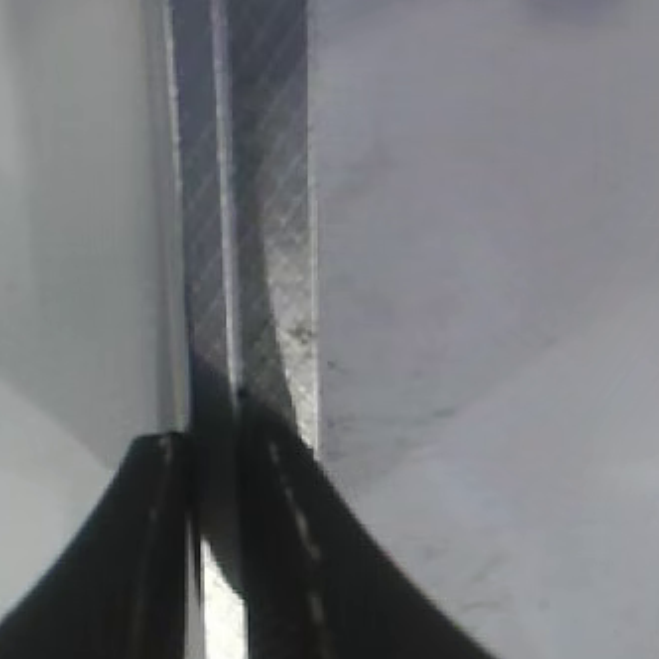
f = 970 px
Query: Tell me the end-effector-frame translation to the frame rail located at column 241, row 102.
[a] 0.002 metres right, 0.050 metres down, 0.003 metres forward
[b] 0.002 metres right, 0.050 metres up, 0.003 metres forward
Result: [b]
